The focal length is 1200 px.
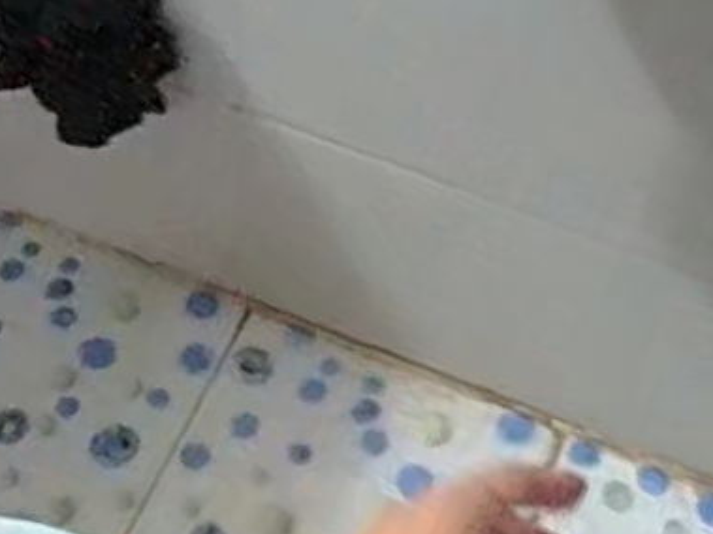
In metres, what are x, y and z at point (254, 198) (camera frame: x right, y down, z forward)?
(-0.095, -0.063, 1.132)

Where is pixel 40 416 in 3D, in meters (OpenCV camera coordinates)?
(-0.268, 0.127, 0.999)

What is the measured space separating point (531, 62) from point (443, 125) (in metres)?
0.094

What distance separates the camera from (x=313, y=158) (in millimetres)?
1126

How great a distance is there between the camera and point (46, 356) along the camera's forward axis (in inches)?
40.79

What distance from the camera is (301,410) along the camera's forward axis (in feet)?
3.360

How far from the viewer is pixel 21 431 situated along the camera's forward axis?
3.245ft

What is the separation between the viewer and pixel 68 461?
3.215 ft

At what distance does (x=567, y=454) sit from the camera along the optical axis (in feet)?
3.347

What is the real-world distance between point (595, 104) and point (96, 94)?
0.442 metres

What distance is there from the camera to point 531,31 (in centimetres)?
108.3

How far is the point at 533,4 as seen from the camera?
109.4 cm

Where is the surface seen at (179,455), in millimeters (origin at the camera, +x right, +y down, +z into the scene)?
(-148, 159, 991)

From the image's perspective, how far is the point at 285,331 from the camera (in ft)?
3.526

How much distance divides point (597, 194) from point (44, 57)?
19.45 inches

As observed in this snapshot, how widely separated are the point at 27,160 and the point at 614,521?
63.1 centimetres

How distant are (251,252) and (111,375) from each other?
185 millimetres

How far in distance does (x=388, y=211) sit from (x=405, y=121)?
84 millimetres
